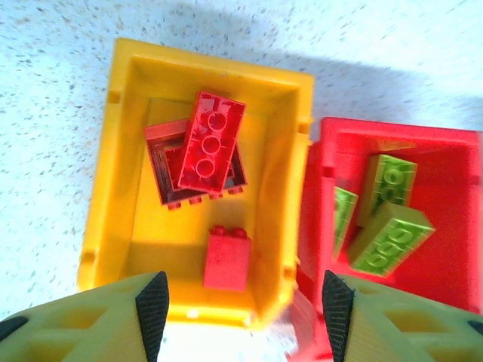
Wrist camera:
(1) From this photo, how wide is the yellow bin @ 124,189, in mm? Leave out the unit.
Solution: 118
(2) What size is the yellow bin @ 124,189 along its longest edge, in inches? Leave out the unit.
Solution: 6.9
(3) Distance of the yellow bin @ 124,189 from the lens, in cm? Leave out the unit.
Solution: 19.0
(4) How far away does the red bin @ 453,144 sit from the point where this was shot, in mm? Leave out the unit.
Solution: 201
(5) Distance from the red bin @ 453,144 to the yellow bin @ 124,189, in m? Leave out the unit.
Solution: 0.224
